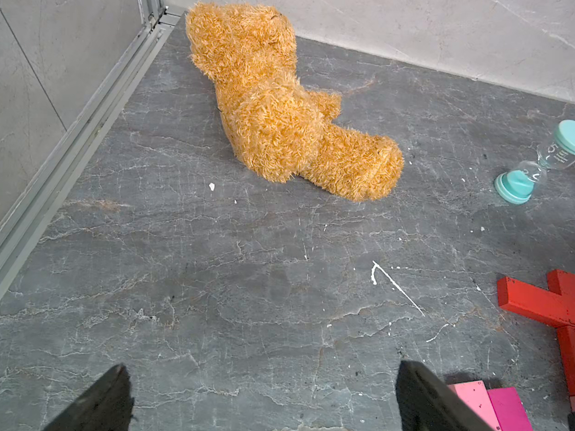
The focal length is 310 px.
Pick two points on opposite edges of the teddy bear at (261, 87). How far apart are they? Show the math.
Real size ≈ 24.0 cm
Edge pixels: (192, 8), (360, 200)
Size in the image = √((360 - 192)² + (200 - 8)²) = 255 px
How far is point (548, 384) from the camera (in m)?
0.291
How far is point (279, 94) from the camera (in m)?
0.218
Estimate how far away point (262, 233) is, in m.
0.336
